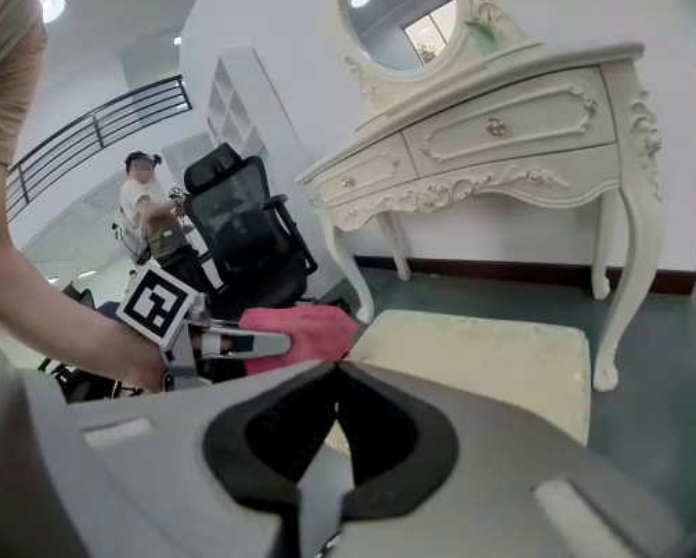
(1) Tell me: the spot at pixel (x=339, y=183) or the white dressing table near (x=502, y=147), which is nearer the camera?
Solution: The nearer one is the white dressing table near (x=502, y=147).
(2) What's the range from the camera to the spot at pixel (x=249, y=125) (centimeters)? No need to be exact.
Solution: The camera is 115 centimeters from the spot at pixel (x=249, y=125).
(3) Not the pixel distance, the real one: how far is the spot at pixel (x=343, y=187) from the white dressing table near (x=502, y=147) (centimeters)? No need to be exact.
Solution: Estimated: 45 centimeters.
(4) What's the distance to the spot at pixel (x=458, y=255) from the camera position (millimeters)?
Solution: Roughly 992 millimeters from the viewpoint.
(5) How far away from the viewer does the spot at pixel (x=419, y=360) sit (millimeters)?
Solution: 295 millimeters or so.
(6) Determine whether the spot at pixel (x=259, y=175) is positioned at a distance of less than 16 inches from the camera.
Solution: no
